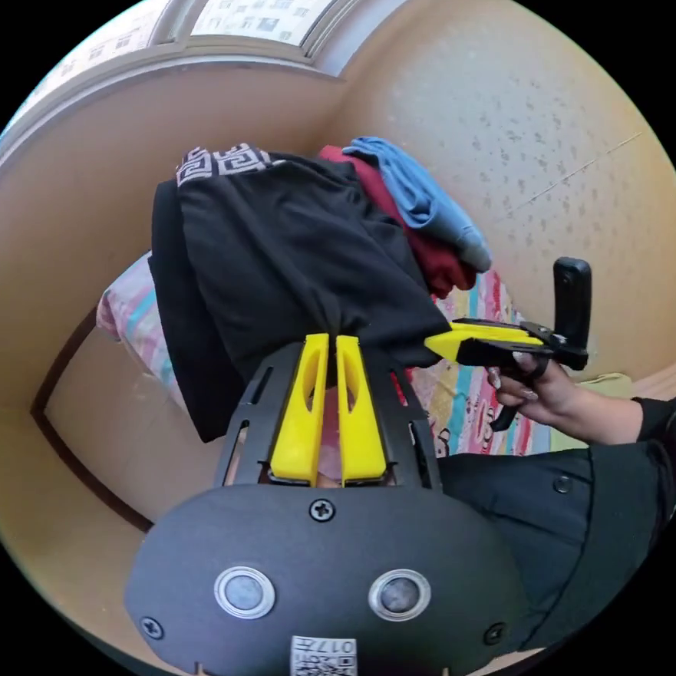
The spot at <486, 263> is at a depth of 31.2 centimeters.
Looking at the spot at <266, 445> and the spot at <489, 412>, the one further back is the spot at <489, 412>.
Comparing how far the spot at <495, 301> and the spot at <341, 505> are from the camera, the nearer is the spot at <341, 505>.
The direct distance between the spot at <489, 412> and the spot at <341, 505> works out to 112.7 centimeters.
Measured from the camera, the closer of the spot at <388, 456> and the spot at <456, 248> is the spot at <388, 456>.
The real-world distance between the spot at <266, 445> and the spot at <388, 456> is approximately 4.2 centimeters.
